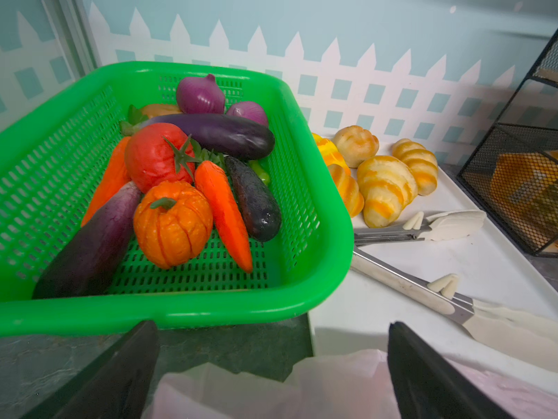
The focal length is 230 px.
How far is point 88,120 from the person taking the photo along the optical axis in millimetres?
254

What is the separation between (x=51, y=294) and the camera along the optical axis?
0.154m

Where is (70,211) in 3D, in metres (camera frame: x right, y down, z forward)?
(-0.202, 0.001, 0.218)

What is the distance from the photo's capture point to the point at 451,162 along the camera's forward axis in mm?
500

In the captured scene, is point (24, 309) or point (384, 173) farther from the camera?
point (384, 173)

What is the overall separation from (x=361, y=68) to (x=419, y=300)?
0.341 metres

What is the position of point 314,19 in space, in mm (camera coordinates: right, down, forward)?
(53, -266, 343)

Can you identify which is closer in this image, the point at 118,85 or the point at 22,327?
the point at 22,327

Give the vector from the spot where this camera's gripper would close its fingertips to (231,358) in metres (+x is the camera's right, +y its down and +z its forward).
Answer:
(-0.033, 0.059, 0.086)

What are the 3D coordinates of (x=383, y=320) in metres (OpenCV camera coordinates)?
(0.093, 0.092, 0.217)

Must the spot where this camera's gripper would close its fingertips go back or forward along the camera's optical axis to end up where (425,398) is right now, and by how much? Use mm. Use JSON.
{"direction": "back", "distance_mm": 18}

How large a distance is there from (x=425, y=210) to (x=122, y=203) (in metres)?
0.379

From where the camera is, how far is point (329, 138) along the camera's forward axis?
453mm

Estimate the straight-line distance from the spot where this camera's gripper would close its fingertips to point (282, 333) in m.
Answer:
0.114

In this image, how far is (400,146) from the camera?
1.353 ft

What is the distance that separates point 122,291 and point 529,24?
2.059ft

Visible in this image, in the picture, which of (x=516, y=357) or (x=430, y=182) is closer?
(x=516, y=357)

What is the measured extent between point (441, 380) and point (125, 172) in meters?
0.315

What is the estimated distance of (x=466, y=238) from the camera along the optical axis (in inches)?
12.19

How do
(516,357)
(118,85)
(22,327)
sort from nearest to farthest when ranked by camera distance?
1. (22,327)
2. (516,357)
3. (118,85)

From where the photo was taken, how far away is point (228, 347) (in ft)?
0.611

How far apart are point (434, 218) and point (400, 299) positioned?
0.379 ft

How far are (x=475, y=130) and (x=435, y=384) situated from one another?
0.544 metres

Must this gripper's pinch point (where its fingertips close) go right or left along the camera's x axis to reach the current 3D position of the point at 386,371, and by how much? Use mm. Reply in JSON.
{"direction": "right", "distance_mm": 72}

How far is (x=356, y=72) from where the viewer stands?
39.1 centimetres

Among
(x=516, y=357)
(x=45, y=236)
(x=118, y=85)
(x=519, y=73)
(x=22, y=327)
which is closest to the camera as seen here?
(x=22, y=327)

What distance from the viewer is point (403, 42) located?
1.202 feet
